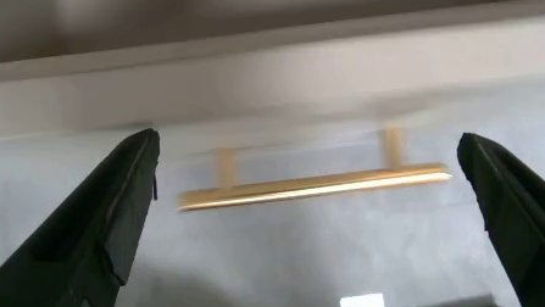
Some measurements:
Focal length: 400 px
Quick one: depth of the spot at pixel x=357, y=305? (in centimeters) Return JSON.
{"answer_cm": 28.9}
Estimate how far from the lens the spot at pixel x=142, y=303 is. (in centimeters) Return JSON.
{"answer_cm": 29.7}
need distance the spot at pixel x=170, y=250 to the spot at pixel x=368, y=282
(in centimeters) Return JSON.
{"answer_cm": 14.8}
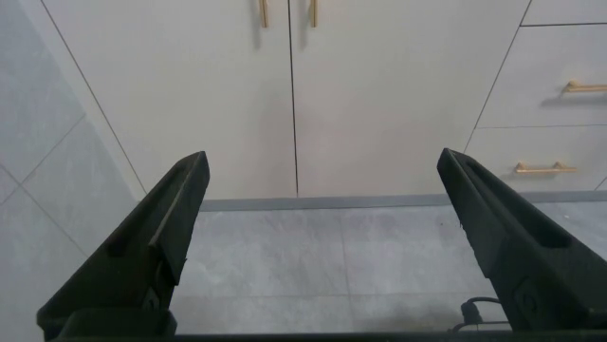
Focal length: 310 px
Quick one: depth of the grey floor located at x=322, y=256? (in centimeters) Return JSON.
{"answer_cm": 89.0}
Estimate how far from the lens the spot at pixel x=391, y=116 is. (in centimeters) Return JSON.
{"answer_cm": 70.1}
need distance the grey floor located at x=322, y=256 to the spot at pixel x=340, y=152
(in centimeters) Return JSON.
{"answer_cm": 31.6}
